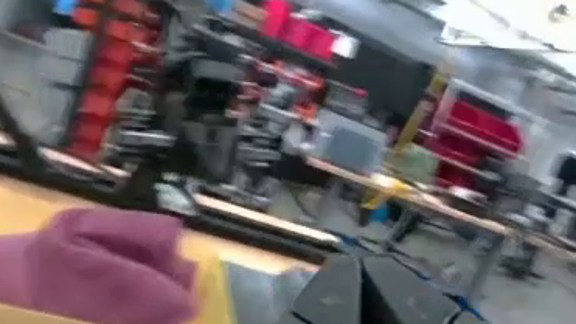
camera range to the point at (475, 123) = 3.89 m
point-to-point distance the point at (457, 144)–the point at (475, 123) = 0.22 m
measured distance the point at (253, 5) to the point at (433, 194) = 1.38 m
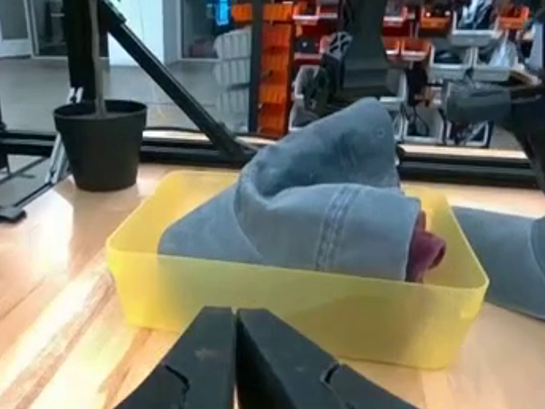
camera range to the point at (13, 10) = 4.24 m
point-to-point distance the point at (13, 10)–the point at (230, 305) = 4.83 m
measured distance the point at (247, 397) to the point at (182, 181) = 0.43 m
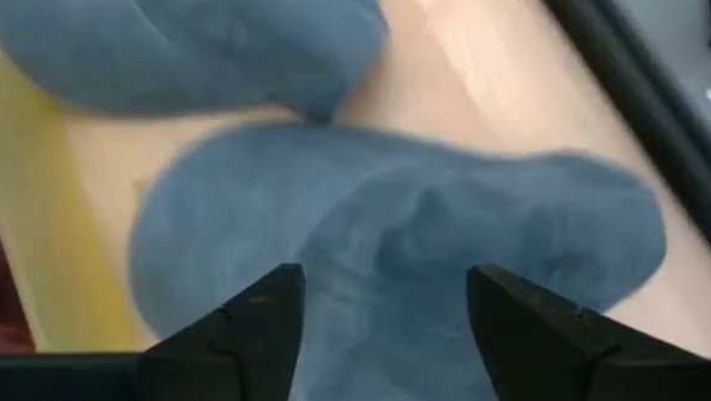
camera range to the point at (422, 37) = 0.23 m
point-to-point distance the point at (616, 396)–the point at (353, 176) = 0.13 m
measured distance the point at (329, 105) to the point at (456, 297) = 0.11 m
